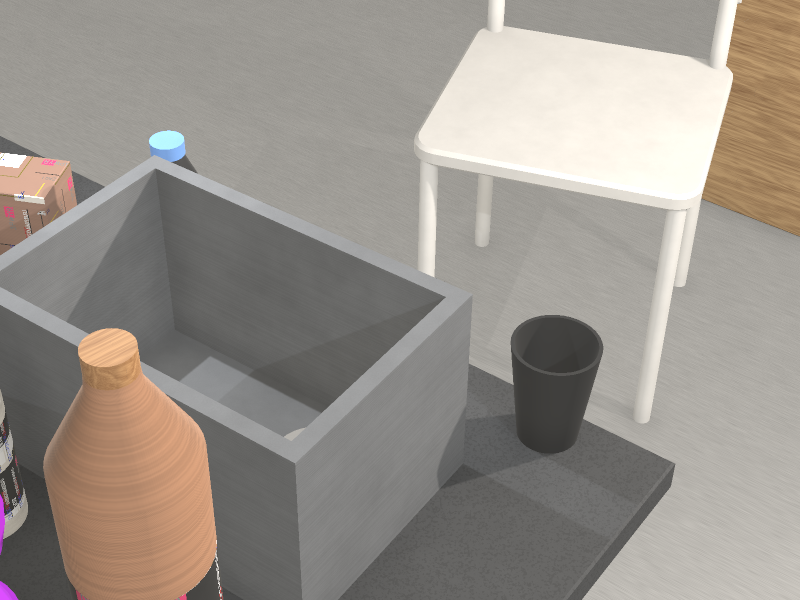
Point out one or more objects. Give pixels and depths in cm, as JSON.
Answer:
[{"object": "cup", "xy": [551, 394], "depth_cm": 102.5}]

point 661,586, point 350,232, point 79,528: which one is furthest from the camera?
point 350,232

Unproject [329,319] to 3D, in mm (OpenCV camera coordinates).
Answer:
(-54, 15, 1046)

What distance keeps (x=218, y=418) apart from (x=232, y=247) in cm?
24.1

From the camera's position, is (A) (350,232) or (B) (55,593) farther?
(A) (350,232)

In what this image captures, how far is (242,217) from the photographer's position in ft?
3.422

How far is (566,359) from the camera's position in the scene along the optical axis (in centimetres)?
107.8

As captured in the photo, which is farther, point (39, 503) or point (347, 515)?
point (39, 503)

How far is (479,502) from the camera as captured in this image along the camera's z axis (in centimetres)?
103.5

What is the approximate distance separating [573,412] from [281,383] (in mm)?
245

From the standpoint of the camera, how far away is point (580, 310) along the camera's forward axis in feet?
8.178

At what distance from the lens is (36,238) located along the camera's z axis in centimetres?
100.2

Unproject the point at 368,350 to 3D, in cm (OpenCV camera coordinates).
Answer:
(-2.4, 3.8, 103.8)

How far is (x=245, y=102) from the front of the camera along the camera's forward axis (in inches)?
119.51

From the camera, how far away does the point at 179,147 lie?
1173 millimetres

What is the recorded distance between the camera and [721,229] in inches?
105.90

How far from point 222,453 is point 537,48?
5.117ft

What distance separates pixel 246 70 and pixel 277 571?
2.356 meters
